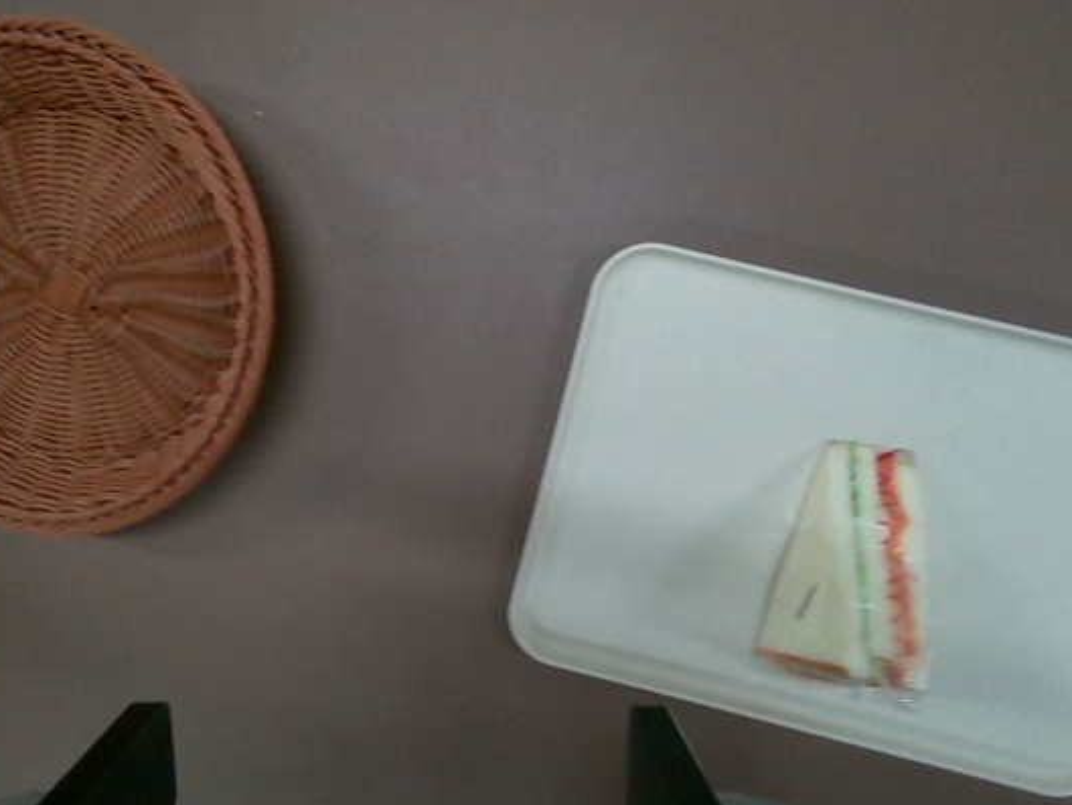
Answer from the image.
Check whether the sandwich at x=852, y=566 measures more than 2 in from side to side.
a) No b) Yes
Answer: b
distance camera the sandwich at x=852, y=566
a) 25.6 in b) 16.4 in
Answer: b
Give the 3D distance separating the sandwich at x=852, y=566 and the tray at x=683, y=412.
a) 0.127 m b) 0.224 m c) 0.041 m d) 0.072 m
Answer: a
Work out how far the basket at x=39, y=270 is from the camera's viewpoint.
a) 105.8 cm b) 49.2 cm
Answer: b
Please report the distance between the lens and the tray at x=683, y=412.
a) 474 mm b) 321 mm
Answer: a
